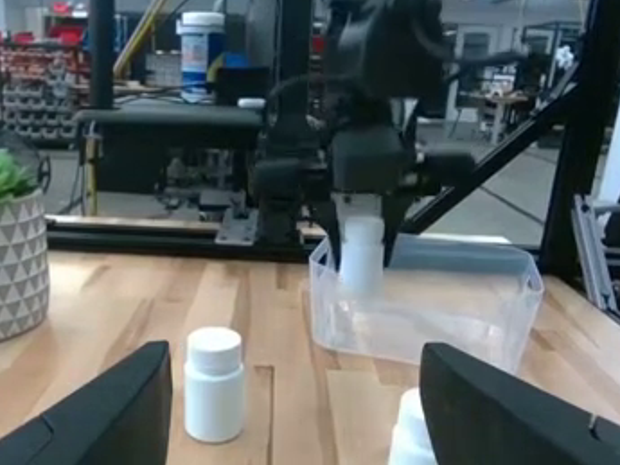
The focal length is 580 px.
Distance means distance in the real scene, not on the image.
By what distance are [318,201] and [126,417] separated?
1.473 feet

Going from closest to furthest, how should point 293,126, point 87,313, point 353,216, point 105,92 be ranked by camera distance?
point 353,216 < point 87,313 < point 293,126 < point 105,92

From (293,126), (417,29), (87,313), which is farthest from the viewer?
(293,126)

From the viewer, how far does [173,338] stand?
1.811ft

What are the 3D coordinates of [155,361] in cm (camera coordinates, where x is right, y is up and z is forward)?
(-2.5, -2.1, 9.2)

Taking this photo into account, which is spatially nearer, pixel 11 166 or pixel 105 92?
pixel 11 166

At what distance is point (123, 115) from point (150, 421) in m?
1.18

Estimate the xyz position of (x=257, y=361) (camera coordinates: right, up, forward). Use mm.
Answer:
(-48, -118, 524)

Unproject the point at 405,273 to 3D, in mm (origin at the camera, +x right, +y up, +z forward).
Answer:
(99, -45, 630)

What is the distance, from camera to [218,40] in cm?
156.2

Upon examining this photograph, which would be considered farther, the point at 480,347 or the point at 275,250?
the point at 275,250

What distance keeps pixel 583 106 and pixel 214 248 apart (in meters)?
0.50

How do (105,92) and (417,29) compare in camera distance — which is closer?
(417,29)

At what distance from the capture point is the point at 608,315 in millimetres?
703

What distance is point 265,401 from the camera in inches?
18.29

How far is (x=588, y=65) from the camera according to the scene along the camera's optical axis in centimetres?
76.2

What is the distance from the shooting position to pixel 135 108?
123.9 cm

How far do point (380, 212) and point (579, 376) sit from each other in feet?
0.79

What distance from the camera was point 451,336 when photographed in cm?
52.0

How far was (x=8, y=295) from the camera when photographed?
0.51 meters

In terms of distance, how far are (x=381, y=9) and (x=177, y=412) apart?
329mm

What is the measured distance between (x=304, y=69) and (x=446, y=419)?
0.66 meters

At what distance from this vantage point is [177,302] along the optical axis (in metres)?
0.63
